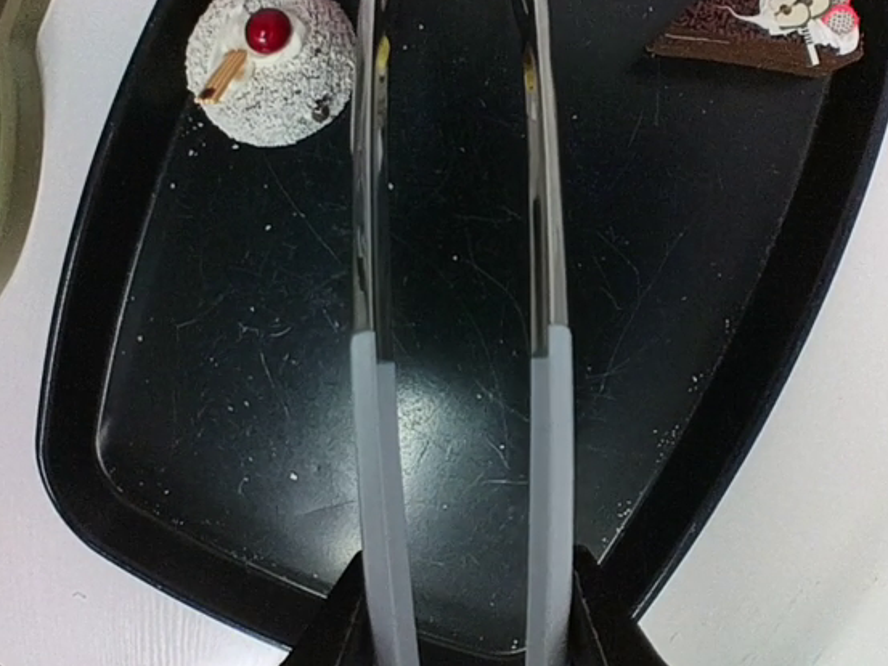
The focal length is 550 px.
Would the black tray at column 196, row 442 mostly fit inside a crop of the image's left half?
yes
To extend this photo's scene beyond the red cherry at column 268, row 29, continuing away from the gripper, should I add canvas on the right or left edge?
left
